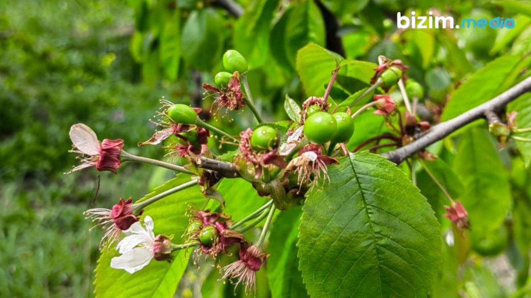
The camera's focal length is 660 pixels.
Input: How far is the green leaf seen at (368, 233) from me, looking through this camera?
Options: 8 cm | 12 cm | 20 cm
Output: 20 cm
Input: I'd like the distance from the camera to the spot at (101, 145).
Options: 34 cm | 21 cm
Output: 21 cm
Input: What's the depth of the green fruit stem seen at (153, 162) in this frame?
Options: 11 cm | 70 cm | 20 cm | 38 cm
Output: 20 cm
